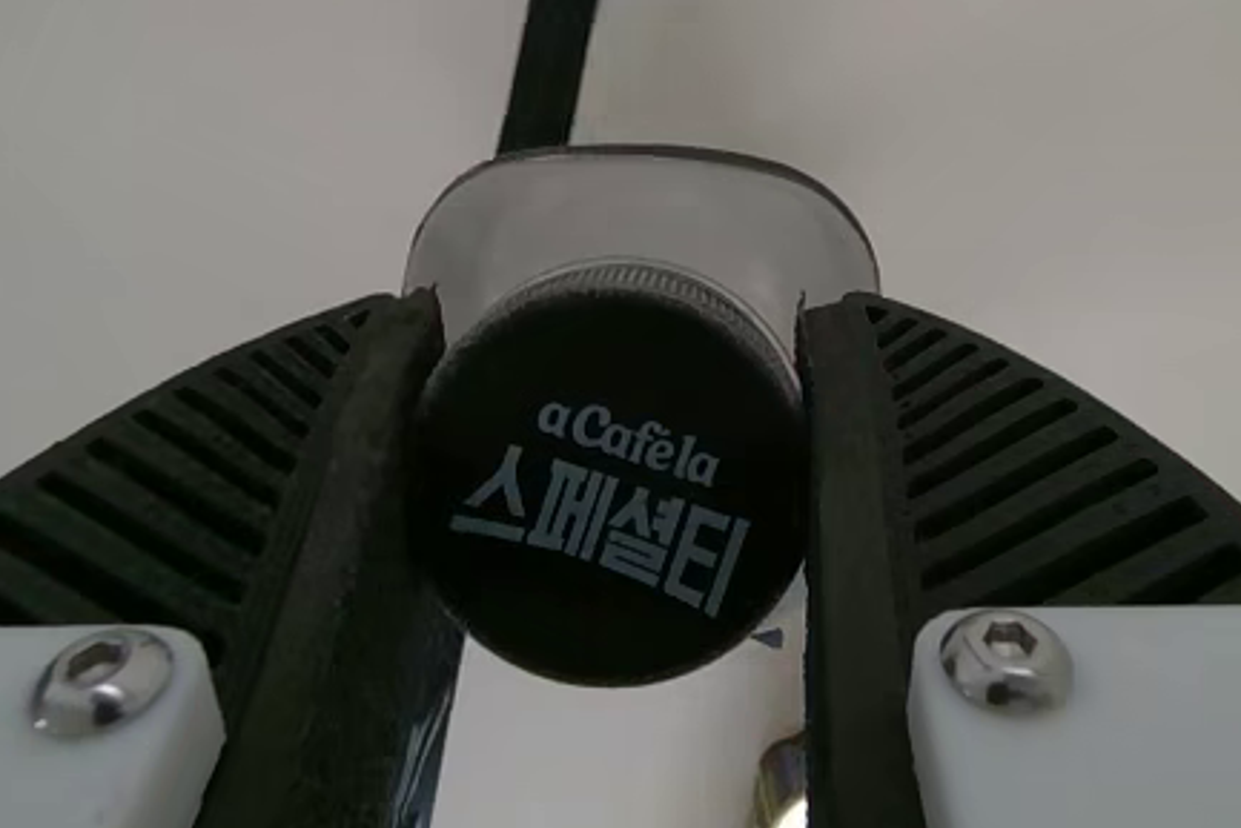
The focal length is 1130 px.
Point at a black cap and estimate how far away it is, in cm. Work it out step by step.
Location: (614, 454)
Edges: (609, 265), (609, 683)
Apparent span = 683 - 265 = 418 px
Actual span ≈ 3.7 cm
Distance from the camera = focal length · actual span / apparent span = 1130 · 3.7 / 418 = 10.0 cm
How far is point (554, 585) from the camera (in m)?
0.099
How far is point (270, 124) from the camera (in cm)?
30.9
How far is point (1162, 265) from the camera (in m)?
0.304
